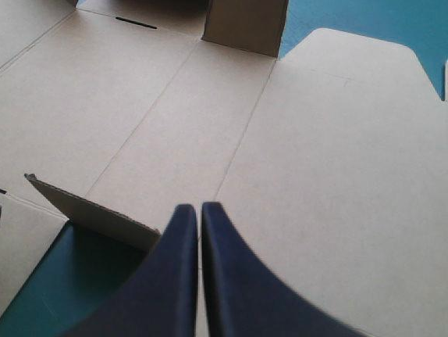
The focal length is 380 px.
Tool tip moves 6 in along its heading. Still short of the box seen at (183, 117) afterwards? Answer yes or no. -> yes
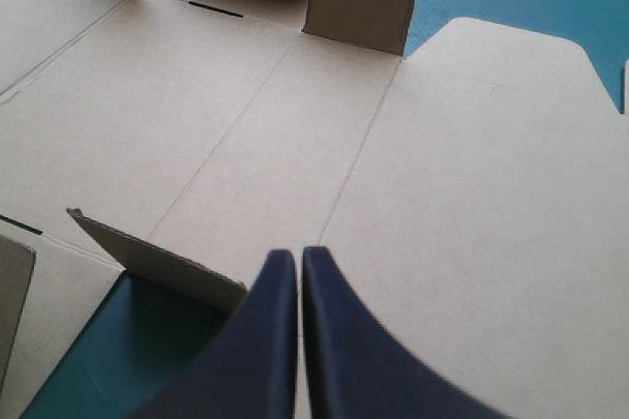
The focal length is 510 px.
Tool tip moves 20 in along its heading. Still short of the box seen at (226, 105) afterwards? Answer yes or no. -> no
